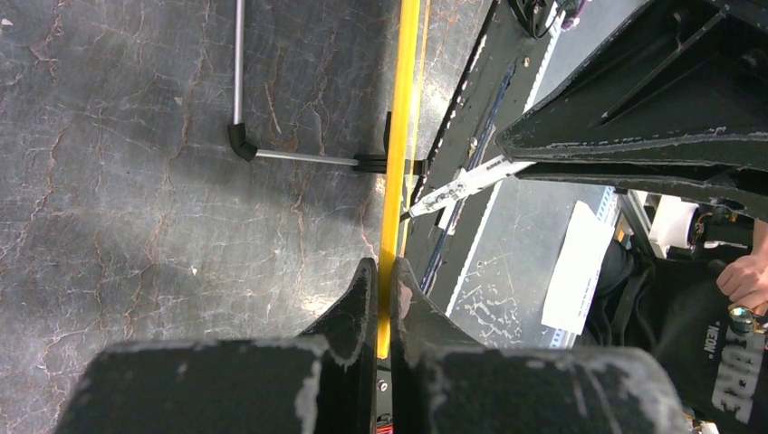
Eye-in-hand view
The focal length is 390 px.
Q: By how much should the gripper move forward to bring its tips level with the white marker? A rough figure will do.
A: 4cm
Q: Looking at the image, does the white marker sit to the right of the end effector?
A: Yes
